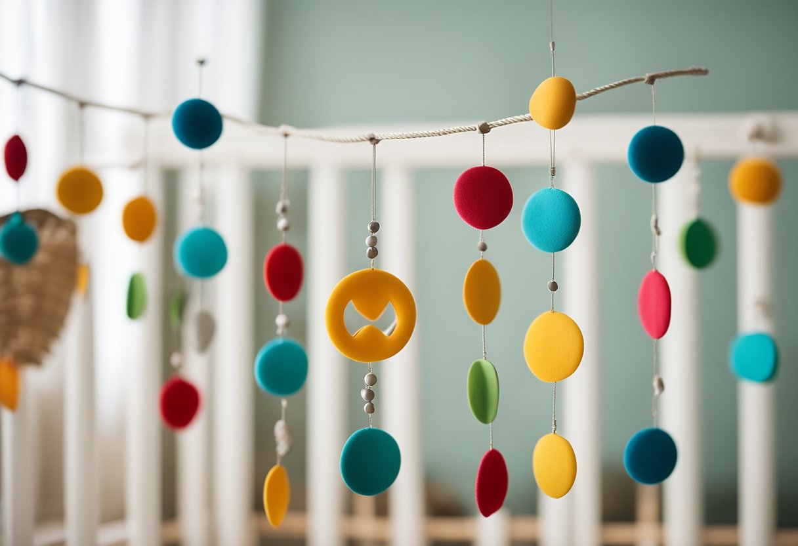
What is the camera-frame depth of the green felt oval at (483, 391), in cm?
50.1
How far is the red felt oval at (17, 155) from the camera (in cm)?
57.9
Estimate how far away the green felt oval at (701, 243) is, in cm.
69.8
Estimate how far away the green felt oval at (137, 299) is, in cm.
68.2
